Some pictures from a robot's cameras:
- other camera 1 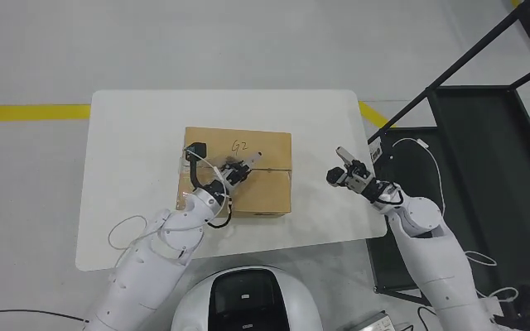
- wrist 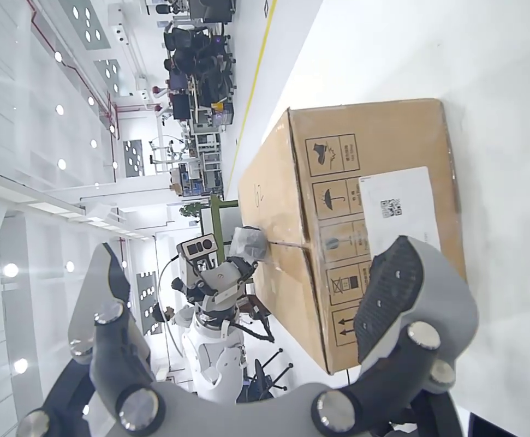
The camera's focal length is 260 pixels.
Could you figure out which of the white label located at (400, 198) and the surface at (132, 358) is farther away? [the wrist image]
the white label located at (400, 198)

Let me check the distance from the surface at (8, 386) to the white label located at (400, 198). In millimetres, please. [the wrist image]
roughly 5945 millimetres

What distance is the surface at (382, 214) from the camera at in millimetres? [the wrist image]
roughly 240 millimetres

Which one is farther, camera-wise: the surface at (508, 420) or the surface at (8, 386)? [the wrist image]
the surface at (8, 386)

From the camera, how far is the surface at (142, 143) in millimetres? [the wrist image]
roughly 6221 millimetres

